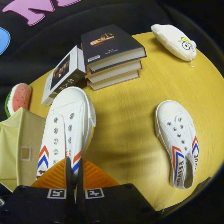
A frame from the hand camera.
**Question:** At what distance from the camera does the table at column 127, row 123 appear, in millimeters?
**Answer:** Approximately 304 millimeters

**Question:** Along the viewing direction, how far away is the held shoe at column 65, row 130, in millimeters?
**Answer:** Approximately 151 millimeters

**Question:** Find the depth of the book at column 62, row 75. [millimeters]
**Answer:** Approximately 339 millimeters

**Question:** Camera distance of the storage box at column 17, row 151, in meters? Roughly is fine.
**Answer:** Approximately 0.17 meters

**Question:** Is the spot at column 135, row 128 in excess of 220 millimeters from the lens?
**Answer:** Yes

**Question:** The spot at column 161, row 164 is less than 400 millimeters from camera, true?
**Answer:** Yes

